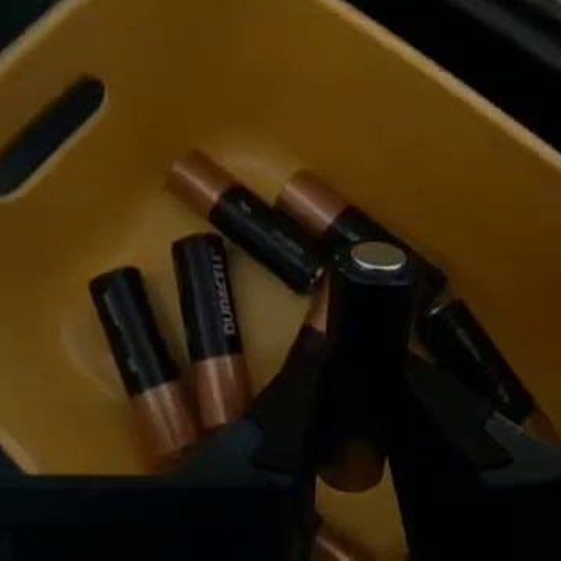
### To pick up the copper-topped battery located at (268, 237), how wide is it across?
Around 13 mm across.

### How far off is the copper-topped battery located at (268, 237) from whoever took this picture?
Roughly 131 mm.

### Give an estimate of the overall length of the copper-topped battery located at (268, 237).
I make the copper-topped battery located at (268, 237) about 48 mm.

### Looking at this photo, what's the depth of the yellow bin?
Maybe 123 mm.

